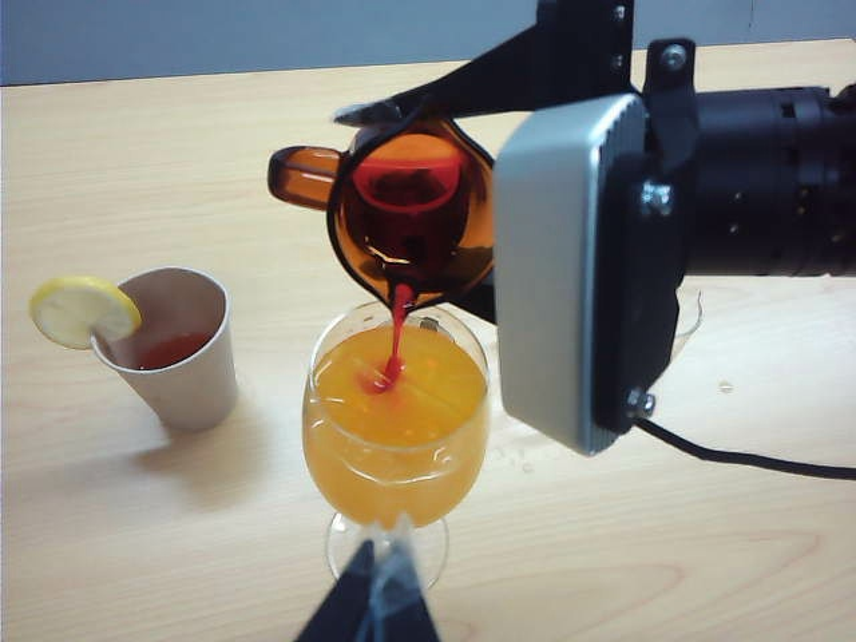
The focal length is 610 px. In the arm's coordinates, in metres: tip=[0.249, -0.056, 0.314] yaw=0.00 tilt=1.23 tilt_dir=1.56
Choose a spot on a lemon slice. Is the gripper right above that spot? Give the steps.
Lemon slice: pixel (72, 308)
Where the gripper would land: below the picture
Error right in the picture ≈ -0.186 m
Error up in the picture ≈ 0.188 m
Picture right, in the arm's axes = (cos(yaw), sin(yaw)) = (cos(0.00), sin(0.00)) = (1.000, 0.000)
Picture up, in the arm's axes = (-sin(yaw), cos(yaw)) = (0.000, 1.000)
Move = error right × picture right + error up × picture up = -0.186 × (1.000, 0.000) + 0.188 × (0.000, 1.000) = (-0.186, 0.188) m
Goal = tip + move = (0.249, -0.056) + (-0.186, 0.188) = (0.063, 0.132) m
Length of the move = √((-0.186)² + 0.188²) = 0.264 m
Lined up (within 0.02 m)? 0.264 ≥ 0.02, so no
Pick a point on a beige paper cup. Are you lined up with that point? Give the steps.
Beige paper cup: pixel (182, 304)
Where the gripper would land: below the picture
Error right in the picture ≈ -0.151 m
Error up in the picture ≈ 0.230 m
Picture right, in the arm's axes = (cos(yaw), sin(yaw)) = (cos(0.00), sin(0.00)) = (1.000, 0.000)
Picture up, in the arm's axes = (-sin(yaw), cos(yaw)) = (0.000, 1.000)
Move = error right × picture right + error up × picture up = -0.151 × (1.000, 0.000) + 0.230 × (0.000, 1.000) = (-0.151, 0.230) m
Goal = tip + move = (0.249, -0.056) + (-0.151, 0.230) = (0.098, 0.174) m
Length of the move = √((-0.151)² + 0.230²) = 0.275 m
Lined up (within 0.02 m)? 0.275 ≥ 0.02, so no
